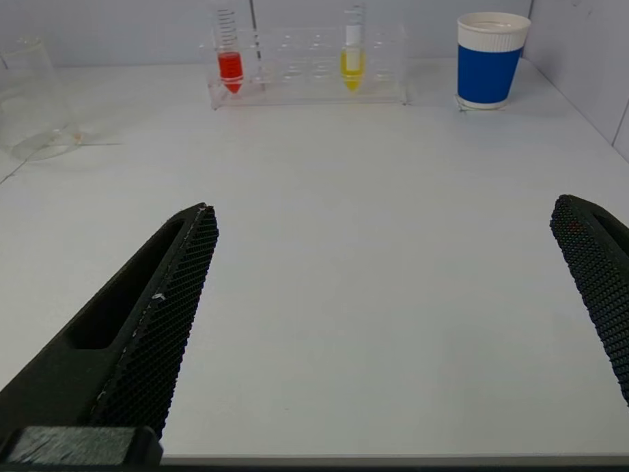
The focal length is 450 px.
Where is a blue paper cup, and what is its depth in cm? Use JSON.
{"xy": [494, 32], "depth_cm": 45.4}
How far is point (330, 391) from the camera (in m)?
0.238
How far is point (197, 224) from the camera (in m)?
0.111
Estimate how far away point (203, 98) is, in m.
0.565
